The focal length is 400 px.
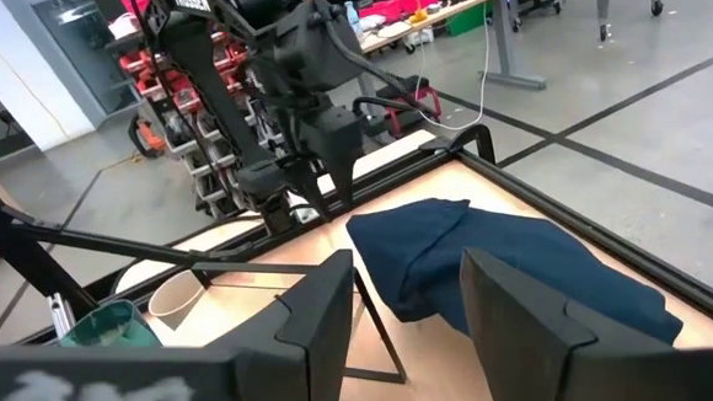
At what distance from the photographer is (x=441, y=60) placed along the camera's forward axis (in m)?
4.144

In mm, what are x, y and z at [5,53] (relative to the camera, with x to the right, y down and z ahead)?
(-3887, -1628, 4471)

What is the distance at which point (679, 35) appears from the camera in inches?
111.65

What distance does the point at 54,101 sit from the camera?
4809mm

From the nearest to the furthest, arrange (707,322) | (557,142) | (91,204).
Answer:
(707,322)
(557,142)
(91,204)

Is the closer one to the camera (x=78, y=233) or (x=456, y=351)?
(x=456, y=351)

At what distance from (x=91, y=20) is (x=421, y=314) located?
19.234 ft

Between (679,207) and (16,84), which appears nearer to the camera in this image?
(679,207)

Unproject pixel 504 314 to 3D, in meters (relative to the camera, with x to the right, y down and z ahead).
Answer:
(0.029, 0.022, 0.078)

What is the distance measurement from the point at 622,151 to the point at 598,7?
1.941m

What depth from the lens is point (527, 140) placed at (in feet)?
7.743

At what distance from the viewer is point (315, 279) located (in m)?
0.084

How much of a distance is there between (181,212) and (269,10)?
280.9 cm

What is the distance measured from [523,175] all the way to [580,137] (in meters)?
0.457

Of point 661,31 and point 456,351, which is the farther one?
point 661,31

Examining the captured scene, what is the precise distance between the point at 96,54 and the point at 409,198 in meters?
5.589

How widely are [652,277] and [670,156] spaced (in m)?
1.851

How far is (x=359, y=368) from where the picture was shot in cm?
47.7

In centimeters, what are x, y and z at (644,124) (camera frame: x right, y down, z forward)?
(158.5, -41.5, 211.4)

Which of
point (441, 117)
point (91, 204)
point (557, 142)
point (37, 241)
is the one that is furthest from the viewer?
point (91, 204)

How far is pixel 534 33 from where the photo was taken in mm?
3878

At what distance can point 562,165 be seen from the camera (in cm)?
207.1

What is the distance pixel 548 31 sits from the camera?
381.6 cm
